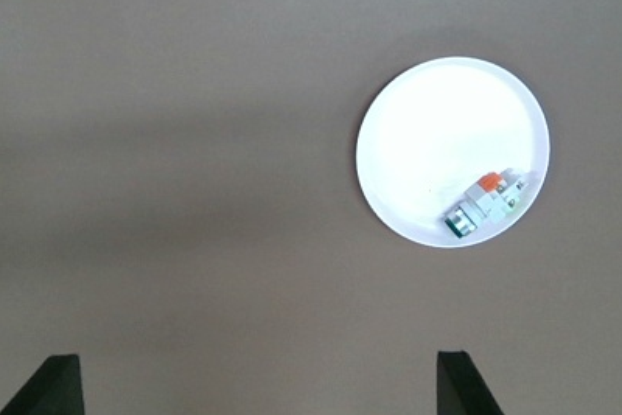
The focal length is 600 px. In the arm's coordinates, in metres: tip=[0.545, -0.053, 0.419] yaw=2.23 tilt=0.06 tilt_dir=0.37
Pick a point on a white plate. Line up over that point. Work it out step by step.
White plate: at (422, 134)
Spot straight below the gripper: (290, 133)
Gap right in the image ≈ 0.126 m
Gap up in the image ≈ -0.003 m
Image right, in the arm's axes = (cos(yaw), sin(yaw)) = (cos(2.23), sin(2.23)) = (-0.612, 0.790)
Image up, in the arm's axes = (-sin(yaw), cos(yaw)) = (-0.790, -0.612)
Move = gap right × image right + gap up × image up = 0.126 × (-0.612, 0.790) + (-0.003) × (-0.790, -0.612) = (-0.075, 0.101) m
Goal = tip + move = (0.545, -0.053) + (-0.075, 0.101) = (0.470, 0.048) m
Distance to move = √((-0.075)² + 0.101²) = 0.126 m
Lined up before moving (within 0.02 m)? 0.126 ≥ 0.02, so no
